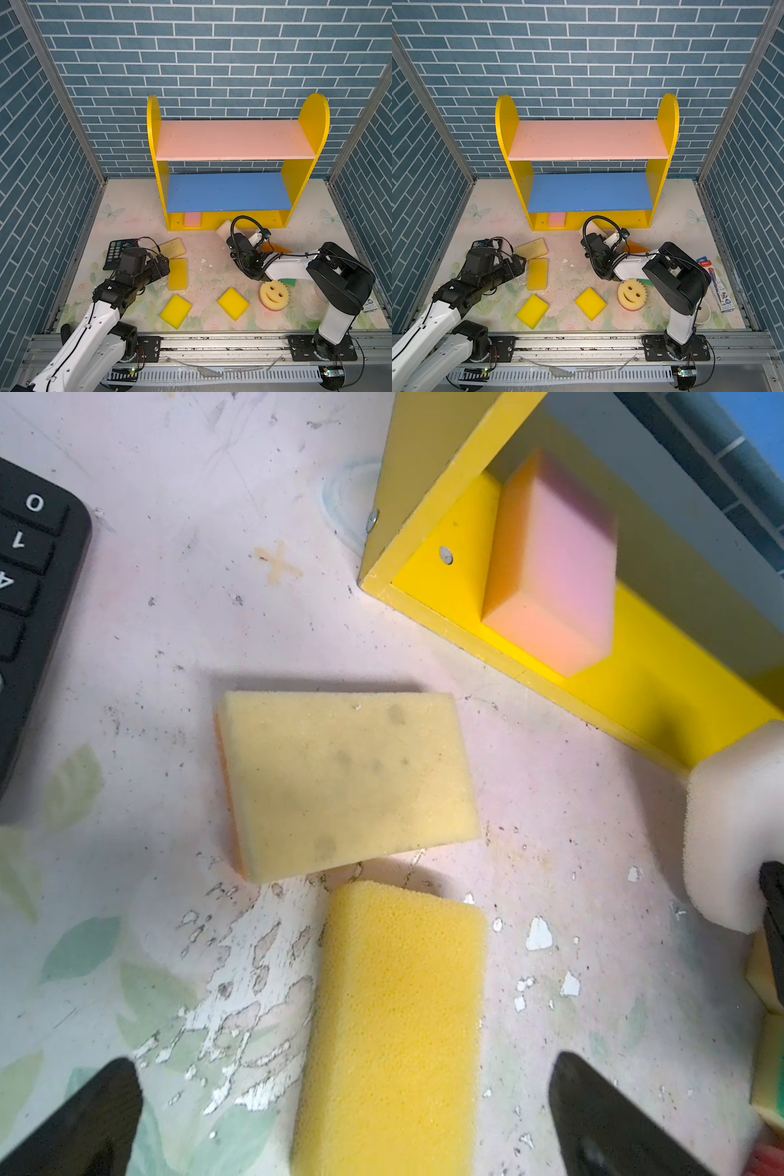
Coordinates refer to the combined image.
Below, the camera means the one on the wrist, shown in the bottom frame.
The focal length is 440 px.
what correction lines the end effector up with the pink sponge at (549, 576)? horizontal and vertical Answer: Right 11.5 centimeters / up 9.1 centimeters.
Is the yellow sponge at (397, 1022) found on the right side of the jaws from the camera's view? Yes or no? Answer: Yes.
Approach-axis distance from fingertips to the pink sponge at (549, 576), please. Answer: 20.0 centimeters.
